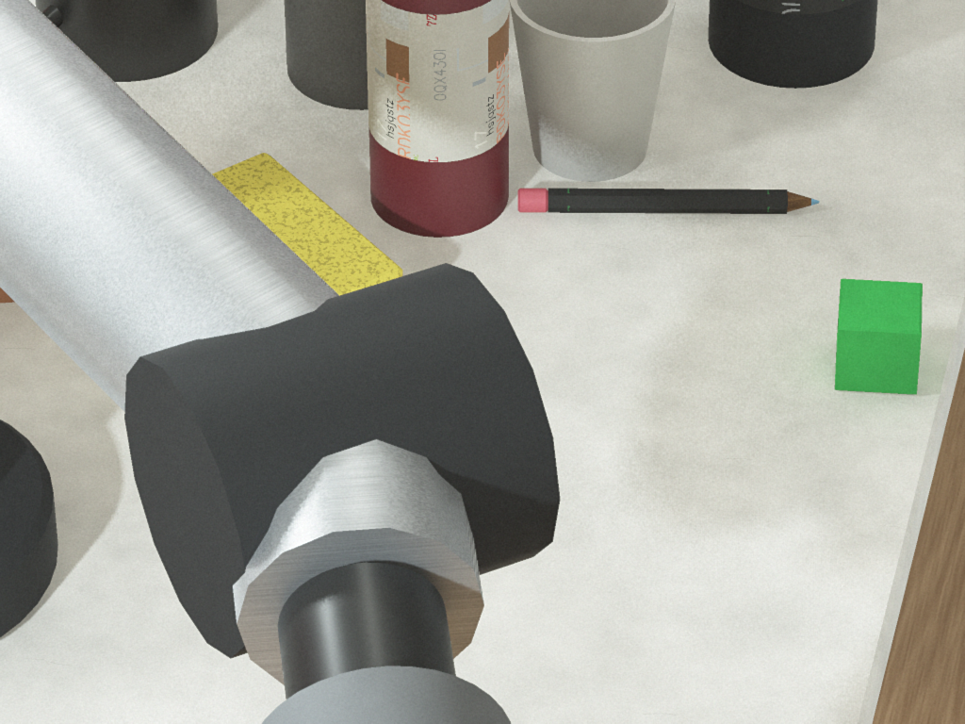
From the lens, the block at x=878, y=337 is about 1.70 m away.
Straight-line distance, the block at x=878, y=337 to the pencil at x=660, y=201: 0.15 m.
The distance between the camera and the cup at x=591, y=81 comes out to 1.79 m.
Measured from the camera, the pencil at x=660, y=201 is 1.80 m away.
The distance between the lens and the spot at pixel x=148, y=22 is 1.87 m.
